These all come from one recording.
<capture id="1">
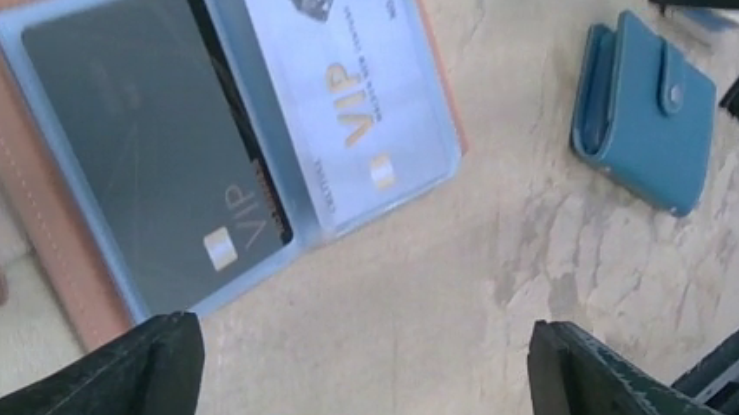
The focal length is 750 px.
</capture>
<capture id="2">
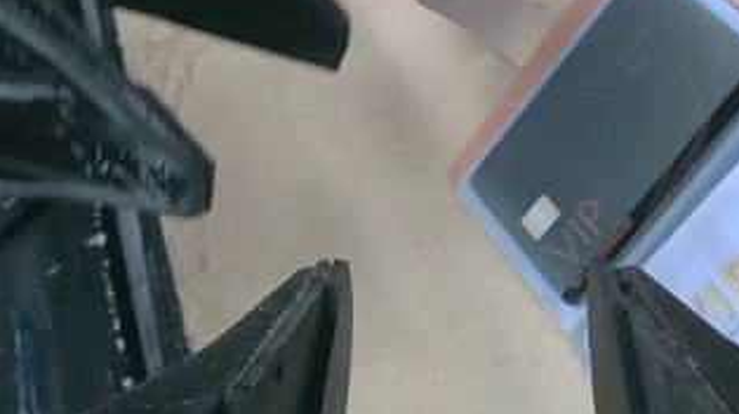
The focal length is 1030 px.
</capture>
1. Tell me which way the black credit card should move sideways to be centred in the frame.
Left.
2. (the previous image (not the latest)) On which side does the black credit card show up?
Left.
